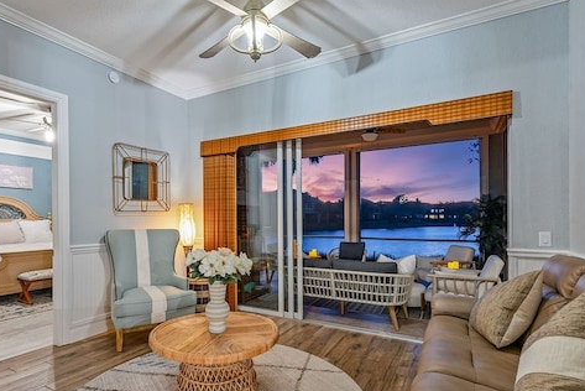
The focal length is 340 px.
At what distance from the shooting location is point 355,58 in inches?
146

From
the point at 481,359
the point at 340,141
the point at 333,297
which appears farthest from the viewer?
the point at 340,141

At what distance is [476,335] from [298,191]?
2412 mm

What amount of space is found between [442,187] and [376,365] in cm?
419

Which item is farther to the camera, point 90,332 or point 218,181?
point 218,181

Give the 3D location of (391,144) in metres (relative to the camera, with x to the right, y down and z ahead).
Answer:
(1.70, -0.87, 6.24)

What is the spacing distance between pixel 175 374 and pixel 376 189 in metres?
4.97

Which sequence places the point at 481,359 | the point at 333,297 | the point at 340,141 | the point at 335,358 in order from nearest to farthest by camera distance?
1. the point at 481,359
2. the point at 335,358
3. the point at 333,297
4. the point at 340,141

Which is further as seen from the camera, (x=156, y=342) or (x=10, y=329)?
(x=10, y=329)

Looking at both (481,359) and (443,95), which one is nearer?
(481,359)

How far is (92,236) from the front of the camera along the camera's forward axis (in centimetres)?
331

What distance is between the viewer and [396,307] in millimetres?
4093

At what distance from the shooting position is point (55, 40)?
3.13m

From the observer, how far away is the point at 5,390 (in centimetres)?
212

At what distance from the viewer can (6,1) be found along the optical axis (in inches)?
105

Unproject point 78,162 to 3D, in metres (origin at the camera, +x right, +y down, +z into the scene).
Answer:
(-2.14, -0.32, 3.24)

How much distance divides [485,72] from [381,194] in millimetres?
3493

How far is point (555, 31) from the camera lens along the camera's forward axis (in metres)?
2.99

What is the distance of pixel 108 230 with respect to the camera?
3.45m

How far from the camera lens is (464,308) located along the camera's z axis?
2.46 m

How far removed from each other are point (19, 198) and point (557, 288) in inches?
316

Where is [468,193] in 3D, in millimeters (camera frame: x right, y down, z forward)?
(2862, -3, 5909)

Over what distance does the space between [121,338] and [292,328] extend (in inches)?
67.5
